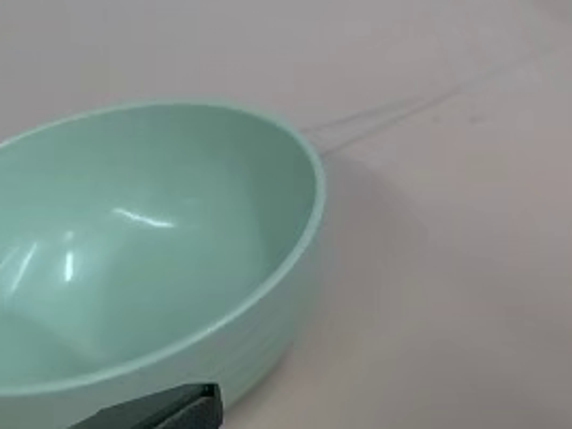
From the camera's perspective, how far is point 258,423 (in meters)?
0.25

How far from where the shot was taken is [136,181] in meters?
0.33

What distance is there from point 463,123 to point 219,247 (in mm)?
125

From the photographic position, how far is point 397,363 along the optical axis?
10.14 inches

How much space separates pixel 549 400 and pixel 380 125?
6.90 inches

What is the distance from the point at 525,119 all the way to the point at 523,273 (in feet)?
0.34

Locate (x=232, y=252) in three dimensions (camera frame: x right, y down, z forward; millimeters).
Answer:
(-18, 14, 308)

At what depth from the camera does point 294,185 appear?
0.28m

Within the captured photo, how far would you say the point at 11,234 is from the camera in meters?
0.31

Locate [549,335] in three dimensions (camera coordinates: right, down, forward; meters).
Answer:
(0.082, 0.037, 0.253)

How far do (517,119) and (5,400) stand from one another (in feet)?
0.78

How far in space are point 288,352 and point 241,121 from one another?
8.3 centimetres

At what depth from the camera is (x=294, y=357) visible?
0.27m

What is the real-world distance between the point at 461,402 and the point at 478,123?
0.524 feet

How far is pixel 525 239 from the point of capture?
0.964 ft

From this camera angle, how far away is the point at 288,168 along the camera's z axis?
0.28 meters

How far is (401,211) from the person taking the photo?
0.32m

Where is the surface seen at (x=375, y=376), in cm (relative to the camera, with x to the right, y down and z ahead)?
(2.7, 5.0, 25.5)
